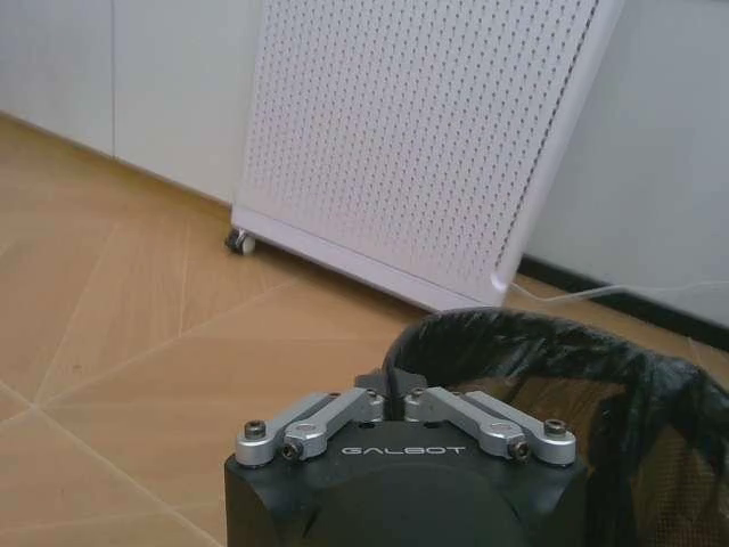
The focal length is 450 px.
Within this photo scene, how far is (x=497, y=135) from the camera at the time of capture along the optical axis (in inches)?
25.18

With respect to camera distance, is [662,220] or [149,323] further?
[662,220]

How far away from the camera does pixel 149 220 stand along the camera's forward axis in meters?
0.94

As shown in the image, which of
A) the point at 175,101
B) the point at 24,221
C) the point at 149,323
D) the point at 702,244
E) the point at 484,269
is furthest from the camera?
the point at 702,244

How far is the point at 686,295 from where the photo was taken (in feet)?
3.49

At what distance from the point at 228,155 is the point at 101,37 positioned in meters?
0.39

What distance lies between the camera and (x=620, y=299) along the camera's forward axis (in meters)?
1.11

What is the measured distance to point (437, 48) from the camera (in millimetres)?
636

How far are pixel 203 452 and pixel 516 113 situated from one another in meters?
0.58

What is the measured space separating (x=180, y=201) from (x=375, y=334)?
2.067 ft

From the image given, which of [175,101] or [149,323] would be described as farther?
[175,101]

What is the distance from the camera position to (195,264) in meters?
0.82

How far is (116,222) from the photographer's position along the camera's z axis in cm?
89.6

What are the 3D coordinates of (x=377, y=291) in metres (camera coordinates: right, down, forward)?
(0.022, 0.022, 0.887)

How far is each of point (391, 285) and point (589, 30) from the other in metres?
0.46

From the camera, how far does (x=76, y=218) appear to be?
2.877 ft

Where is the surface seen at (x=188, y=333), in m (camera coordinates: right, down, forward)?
(-0.252, 0.076, 0.634)

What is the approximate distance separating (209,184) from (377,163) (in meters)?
0.41

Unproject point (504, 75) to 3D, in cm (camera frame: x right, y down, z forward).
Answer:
(18.9, -28.0, 61.3)

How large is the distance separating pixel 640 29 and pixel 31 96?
55.69 inches

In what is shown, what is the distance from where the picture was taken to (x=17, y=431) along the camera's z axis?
436 mm

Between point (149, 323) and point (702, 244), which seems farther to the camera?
point (702, 244)

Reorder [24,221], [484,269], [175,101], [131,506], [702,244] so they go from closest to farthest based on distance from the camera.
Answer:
[131,506] < [484,269] < [24,221] < [175,101] < [702,244]
